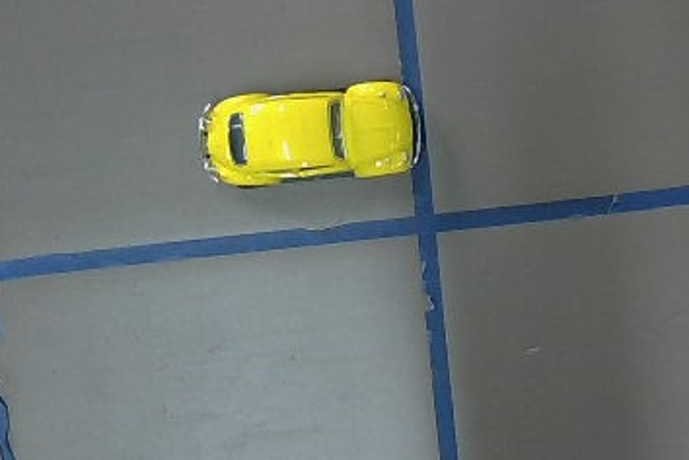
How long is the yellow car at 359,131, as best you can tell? Roughly 113 millimeters.
